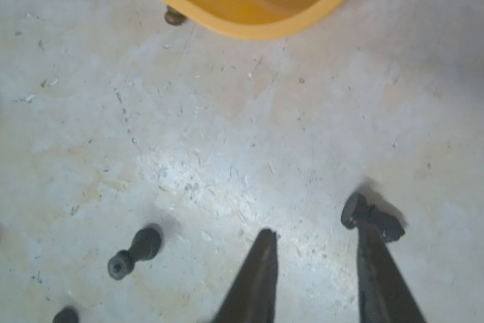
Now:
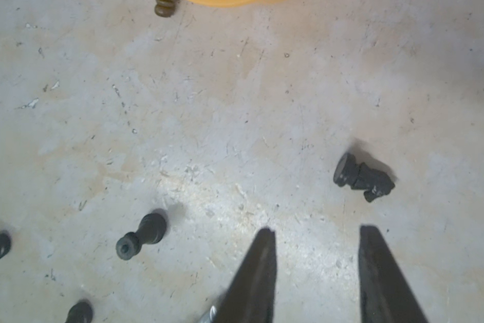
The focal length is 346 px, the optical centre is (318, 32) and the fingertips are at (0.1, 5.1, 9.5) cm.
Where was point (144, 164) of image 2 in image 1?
[141, 175]
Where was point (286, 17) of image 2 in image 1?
[304, 40]
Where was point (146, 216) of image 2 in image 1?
[141, 230]
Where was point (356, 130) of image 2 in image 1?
[368, 169]
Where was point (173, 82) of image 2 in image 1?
[178, 94]
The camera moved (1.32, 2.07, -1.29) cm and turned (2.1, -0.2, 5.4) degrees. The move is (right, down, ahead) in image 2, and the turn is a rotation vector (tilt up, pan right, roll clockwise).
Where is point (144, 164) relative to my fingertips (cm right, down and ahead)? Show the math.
Match in image 1: (141, 175)
Lens distortion: small
Corrected for the turn = (141, 175) rotated by (-2.1, 0.2, -5.4) degrees = (155, 206)
Parallax in y = 206 - 164 = 42 px
Pixels from centre = 206 - 32 = 174 px
Depth = (focal length * move down - pixels from centre * move ahead) / parallax = (346 * 2.07 - 174 * (-1.29)) / 42 = (716.22 - (-224.46)) / 42 = 940.68 / 42 = 22.4 cm
Right of the camera ≈ -11.3 cm
Down from the camera ≈ 7.9 cm
From the fingertips = (right, down, depth) - fingertips = (-11.3, 7.9, 22.4) - (0.1, 5.1, 9.5) = (-11.4, 2.8, 12.9) cm
Between the fingers? no
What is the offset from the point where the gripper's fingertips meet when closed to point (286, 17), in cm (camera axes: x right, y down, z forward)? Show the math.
Match in image 1: (304, 40)
Lens distortion: small
Corrected for the turn = (304, 40) rotated by (-2.1, 0.2, -5.4) degrees = (307, 54)
Parallax in y = 54 - 17 = 37 px
Pixels from centre = 54 - 32 = 22 px
Depth = (focal length * move down - pixels from centre * move ahead) / parallax = (346 * 2.07 - 22 * (-1.29)) / 37 = (716.22 - (-28.38)) / 37 = 744.6 / 37 = 20.1 cm
Right of the camera = (x - centre x) * depth / focal length = (286 - 318) * 20.1 / 346 = -1.9 cm
Down from the camera = (y - centre y) * depth / focal length = (17 - 32) * 20.1 / 346 = -0.9 cm
From the fingertips = (right, down, depth) - fingertips = (-1.9, -0.9, 20.1) - (0.1, 5.1, 9.5) = (-2.0, -6.0, 10.6) cm
Between the fingers? no
